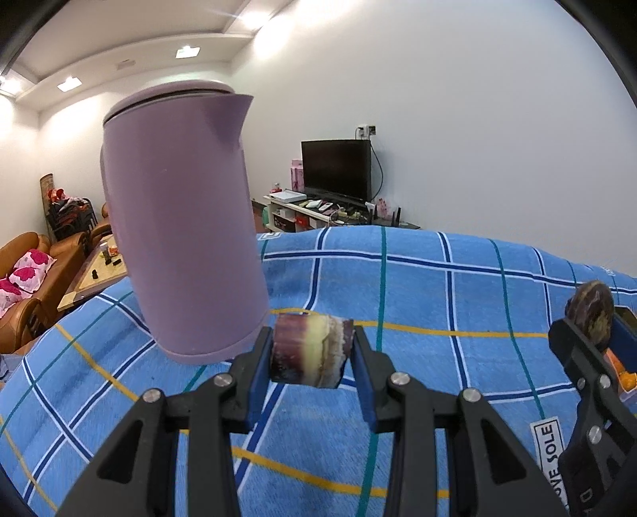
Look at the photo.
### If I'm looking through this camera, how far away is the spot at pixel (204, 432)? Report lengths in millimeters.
It's about 52 mm away.

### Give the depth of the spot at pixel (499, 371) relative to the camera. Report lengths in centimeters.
Roughly 16.3 cm.

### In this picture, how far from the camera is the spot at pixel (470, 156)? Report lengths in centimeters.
I'd say 102.2 cm.

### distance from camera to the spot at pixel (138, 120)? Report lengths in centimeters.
10.4 cm from the camera.

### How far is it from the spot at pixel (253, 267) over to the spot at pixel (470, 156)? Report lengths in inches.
Straight line: 54.6 in.

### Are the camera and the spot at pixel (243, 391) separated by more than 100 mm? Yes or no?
No

